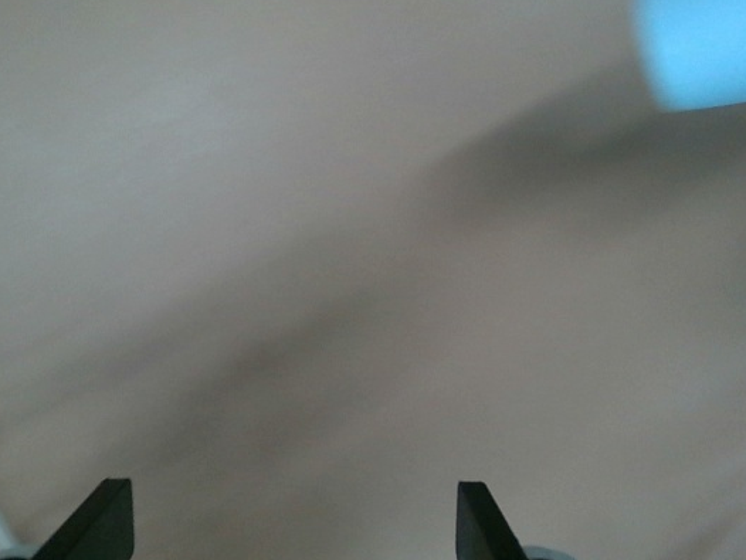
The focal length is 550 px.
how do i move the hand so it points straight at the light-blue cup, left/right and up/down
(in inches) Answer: Shift 7.0 inches to the right and 6.8 inches up.
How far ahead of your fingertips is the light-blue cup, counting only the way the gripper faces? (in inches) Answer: 3.8 inches from the fingertips.
